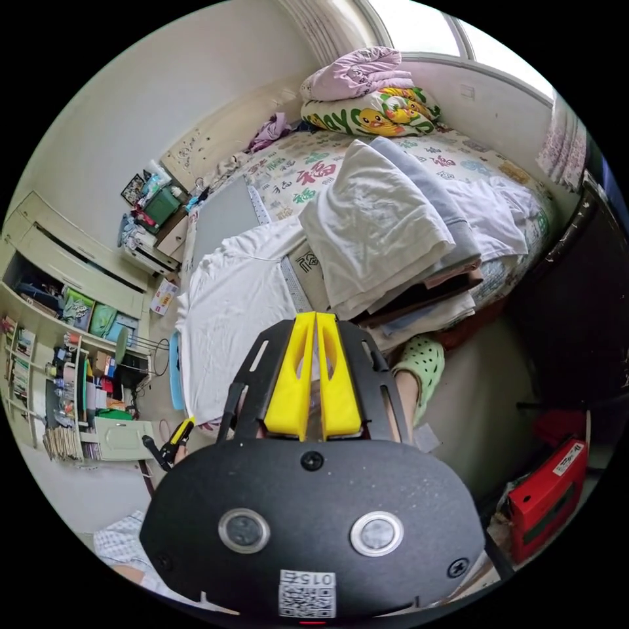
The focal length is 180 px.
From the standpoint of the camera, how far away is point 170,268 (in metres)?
1.806

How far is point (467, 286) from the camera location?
0.318 metres

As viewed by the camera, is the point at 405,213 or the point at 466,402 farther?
the point at 466,402

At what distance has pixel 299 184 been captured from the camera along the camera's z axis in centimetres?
79.5

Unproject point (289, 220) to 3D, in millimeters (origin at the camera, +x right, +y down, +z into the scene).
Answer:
(-93, -399, 694)

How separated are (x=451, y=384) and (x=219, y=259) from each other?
4.190ft

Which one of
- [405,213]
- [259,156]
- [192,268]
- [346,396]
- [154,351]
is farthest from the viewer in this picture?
[154,351]

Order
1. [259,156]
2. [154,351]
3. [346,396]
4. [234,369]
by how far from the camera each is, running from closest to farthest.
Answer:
[346,396] < [234,369] < [259,156] < [154,351]

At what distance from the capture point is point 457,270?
10.93 inches

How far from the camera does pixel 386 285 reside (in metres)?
0.330

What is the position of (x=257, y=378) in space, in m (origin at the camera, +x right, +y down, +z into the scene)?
(-0.024, 0.026, 0.075)

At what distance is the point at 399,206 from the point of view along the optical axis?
27.6cm

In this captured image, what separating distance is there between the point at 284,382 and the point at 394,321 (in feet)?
1.290

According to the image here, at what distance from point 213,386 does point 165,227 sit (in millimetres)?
2037

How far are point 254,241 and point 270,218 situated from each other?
0.515 feet

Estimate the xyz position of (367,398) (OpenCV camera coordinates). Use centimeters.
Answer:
(2.2, 3.1, 6.6)

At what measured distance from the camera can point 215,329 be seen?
613mm

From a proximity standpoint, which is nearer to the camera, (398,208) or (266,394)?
(266,394)

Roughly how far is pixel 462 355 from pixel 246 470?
1082 mm

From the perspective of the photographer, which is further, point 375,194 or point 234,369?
point 234,369

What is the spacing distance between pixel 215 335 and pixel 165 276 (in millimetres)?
2006

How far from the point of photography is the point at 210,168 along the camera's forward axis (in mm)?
1433

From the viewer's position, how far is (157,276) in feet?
6.713
